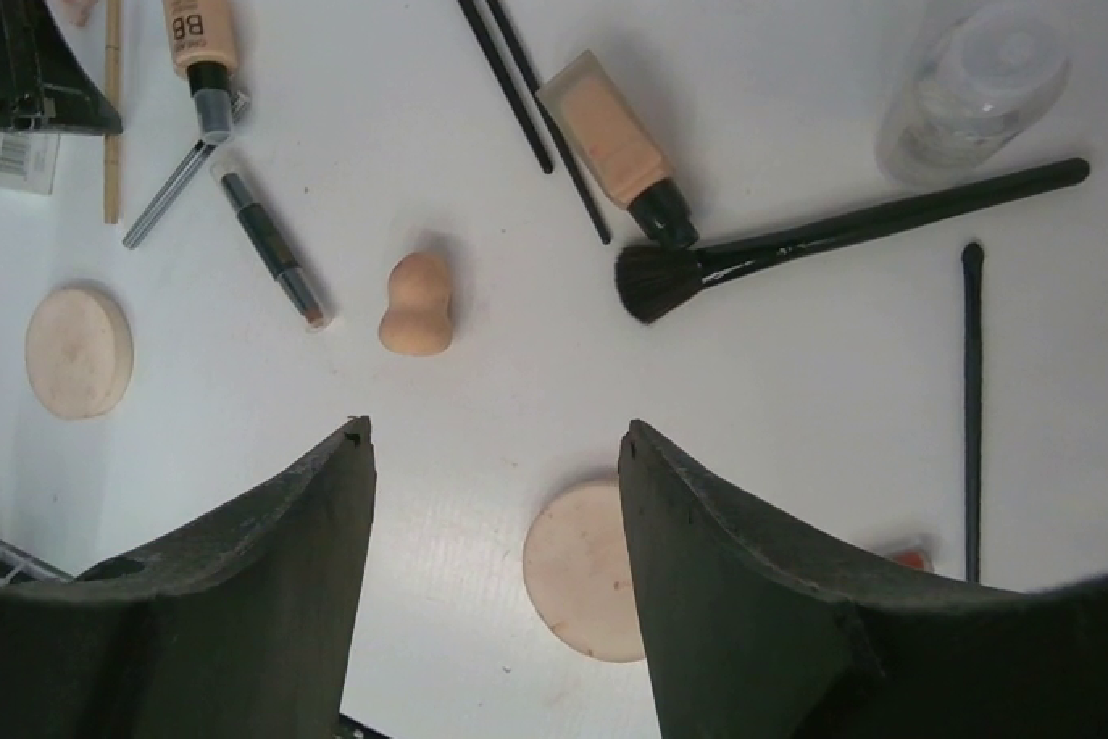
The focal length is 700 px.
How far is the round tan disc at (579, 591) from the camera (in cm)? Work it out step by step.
Actual size ≈ 8.0 cm
Edge pixels: (565, 495), (590, 656)
Size in pixels = √((590 - 565)² + (656 - 495)²) = 163 px
Depth = focal length × actual size / size in pixels = 700 × 8.0 / 163 = 34.4 cm
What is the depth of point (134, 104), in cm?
45.7
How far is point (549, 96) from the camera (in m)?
0.33
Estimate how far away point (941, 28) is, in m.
0.29
